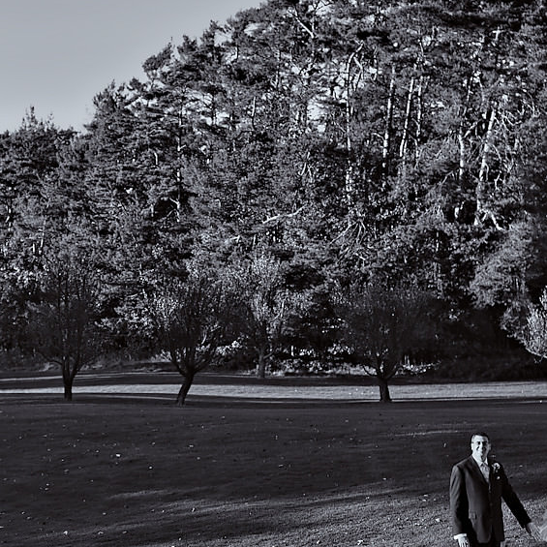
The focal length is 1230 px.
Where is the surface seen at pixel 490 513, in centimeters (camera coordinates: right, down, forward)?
(258, 285, 1455)

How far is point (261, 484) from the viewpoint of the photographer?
85.3 ft

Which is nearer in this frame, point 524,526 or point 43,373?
point 524,526

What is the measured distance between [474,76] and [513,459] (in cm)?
4761

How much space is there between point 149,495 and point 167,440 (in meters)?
5.45

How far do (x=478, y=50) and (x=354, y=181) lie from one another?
10.9m

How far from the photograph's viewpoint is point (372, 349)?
48.1 m

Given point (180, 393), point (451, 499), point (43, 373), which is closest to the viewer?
point (451, 499)

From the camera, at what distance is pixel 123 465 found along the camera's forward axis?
29306 mm

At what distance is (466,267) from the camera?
228 feet

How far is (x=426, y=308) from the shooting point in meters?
52.7

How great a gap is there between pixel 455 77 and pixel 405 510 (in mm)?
50832

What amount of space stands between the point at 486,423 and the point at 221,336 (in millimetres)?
17155

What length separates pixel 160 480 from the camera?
1082 inches

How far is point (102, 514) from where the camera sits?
25201mm

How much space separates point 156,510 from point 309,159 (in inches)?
2005

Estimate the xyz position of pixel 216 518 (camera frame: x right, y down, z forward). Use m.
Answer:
(-1.10, 4.72, 23.81)

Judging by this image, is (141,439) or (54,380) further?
(54,380)

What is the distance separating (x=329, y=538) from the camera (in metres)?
21.3

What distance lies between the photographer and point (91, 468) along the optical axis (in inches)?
1157

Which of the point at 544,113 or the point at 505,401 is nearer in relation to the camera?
the point at 505,401

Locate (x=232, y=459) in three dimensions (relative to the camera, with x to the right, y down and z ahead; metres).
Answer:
(-0.94, 4.33, 28.70)

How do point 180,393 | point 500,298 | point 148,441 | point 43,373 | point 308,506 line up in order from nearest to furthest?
point 308,506 → point 148,441 → point 180,393 → point 500,298 → point 43,373
